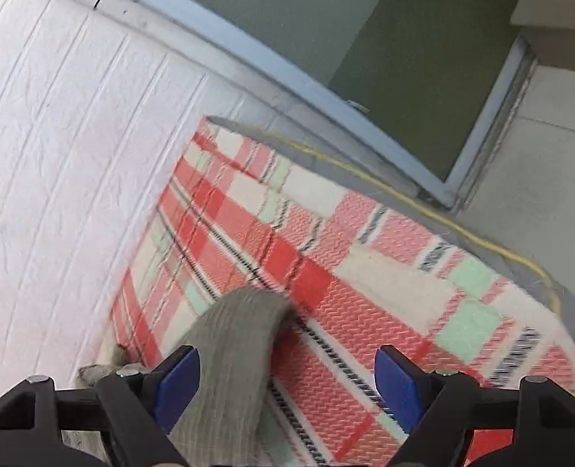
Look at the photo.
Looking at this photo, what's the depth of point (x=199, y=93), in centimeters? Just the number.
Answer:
66.7
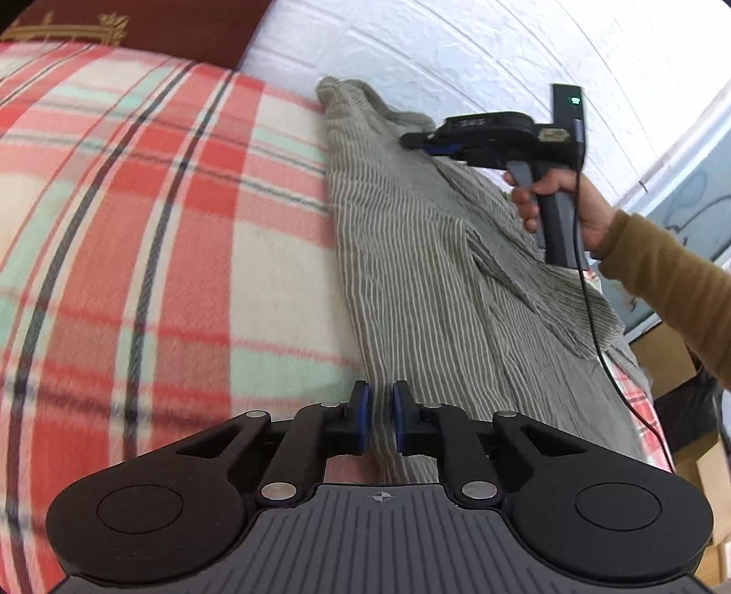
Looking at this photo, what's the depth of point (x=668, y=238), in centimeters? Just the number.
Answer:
24.2
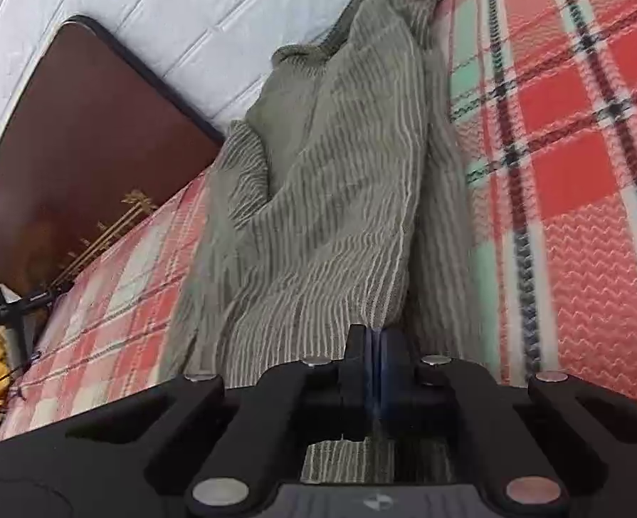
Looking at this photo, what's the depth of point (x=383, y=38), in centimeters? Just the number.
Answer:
30.1
